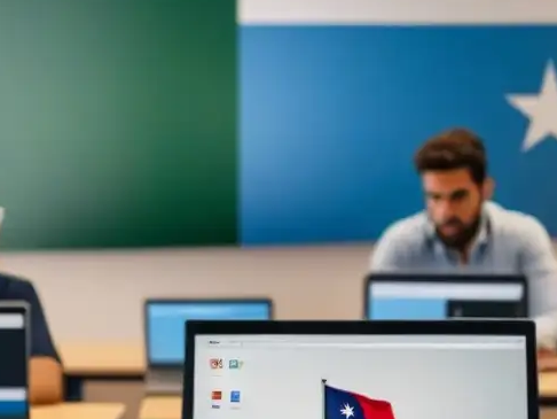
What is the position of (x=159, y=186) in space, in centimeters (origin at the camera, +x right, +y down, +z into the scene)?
(-47, -9, 460)

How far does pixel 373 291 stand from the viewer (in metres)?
3.18

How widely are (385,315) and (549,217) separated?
162cm

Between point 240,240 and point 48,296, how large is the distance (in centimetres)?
82

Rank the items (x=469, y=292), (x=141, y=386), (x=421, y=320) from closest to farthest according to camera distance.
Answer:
(x=421, y=320) < (x=469, y=292) < (x=141, y=386)

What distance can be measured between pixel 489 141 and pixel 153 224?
1404 millimetres

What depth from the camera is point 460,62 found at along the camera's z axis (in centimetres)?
454

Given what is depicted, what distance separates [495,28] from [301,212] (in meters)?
1.07

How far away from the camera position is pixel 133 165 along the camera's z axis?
4610mm

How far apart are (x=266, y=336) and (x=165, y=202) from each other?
119 inches

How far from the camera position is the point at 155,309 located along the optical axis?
3.41 m

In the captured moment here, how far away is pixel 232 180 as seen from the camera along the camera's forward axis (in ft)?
15.1

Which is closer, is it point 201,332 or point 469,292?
point 201,332

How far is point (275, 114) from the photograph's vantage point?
180 inches

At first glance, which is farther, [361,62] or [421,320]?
[361,62]

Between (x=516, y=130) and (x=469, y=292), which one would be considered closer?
(x=469, y=292)

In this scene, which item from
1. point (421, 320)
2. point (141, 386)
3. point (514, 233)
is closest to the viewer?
point (421, 320)

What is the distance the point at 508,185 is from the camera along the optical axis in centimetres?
456

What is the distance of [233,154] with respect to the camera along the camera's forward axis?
459 centimetres

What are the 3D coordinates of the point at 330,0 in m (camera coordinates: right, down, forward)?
(0.21, -0.82, 4.55)

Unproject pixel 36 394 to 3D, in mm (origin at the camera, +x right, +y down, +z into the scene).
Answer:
(-595, 455, 2799)

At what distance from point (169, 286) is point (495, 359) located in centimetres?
318

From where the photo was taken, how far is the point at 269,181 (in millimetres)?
4588
